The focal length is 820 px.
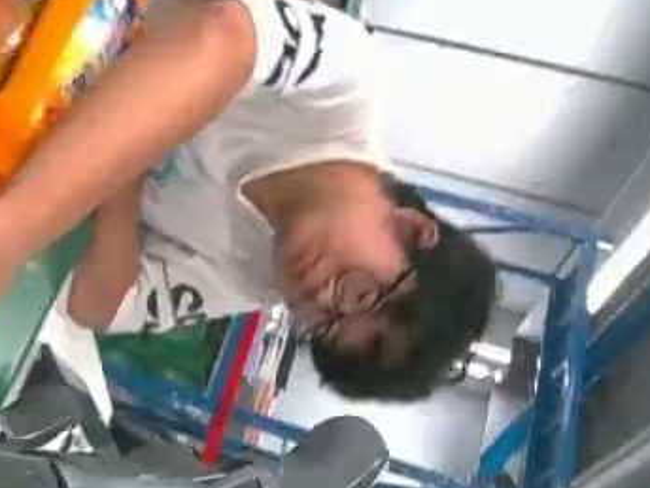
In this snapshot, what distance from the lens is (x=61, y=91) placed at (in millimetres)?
658

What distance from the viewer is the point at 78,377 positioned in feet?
3.730

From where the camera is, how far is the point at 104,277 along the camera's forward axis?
105.4 centimetres

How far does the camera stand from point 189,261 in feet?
3.603

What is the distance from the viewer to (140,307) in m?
1.119

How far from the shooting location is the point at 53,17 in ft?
2.162
